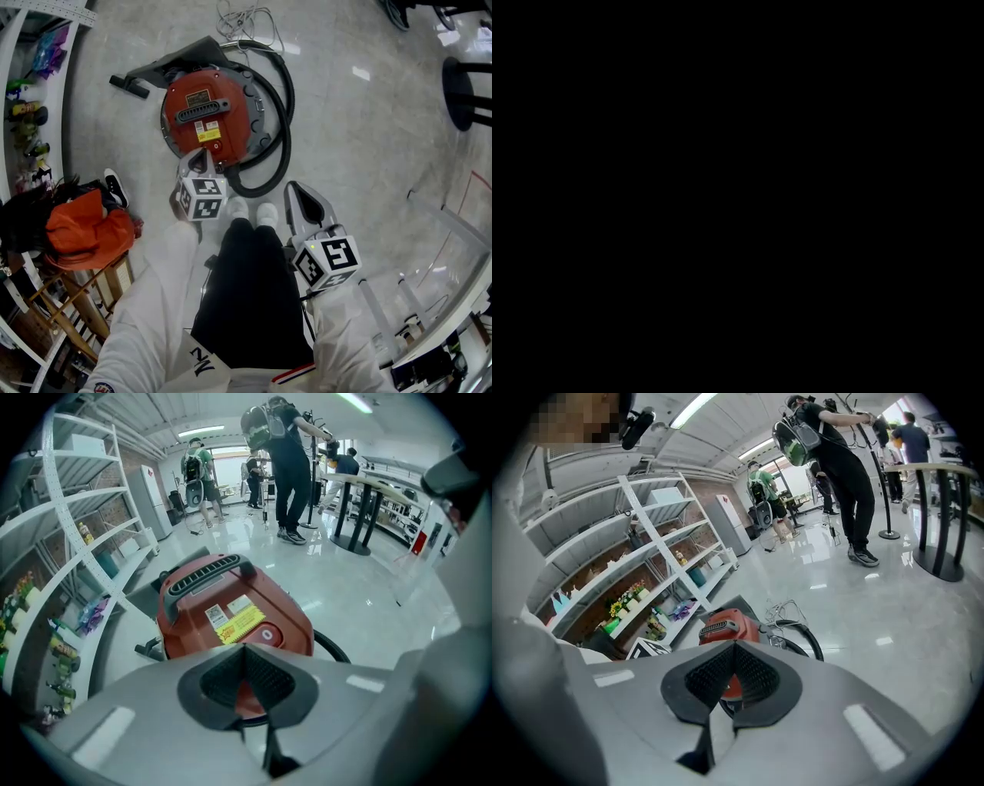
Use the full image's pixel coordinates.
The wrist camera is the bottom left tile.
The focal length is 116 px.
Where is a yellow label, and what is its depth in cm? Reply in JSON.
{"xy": [240, 624], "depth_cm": 13.6}
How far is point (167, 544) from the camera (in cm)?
168.1
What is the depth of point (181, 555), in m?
1.27
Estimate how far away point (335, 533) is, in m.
1.38
